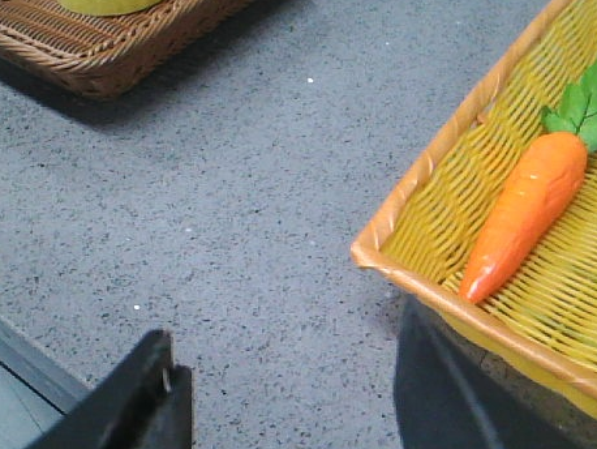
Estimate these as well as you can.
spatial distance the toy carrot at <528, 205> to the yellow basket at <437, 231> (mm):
58
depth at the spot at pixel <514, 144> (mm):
424
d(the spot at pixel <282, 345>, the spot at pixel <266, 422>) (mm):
44
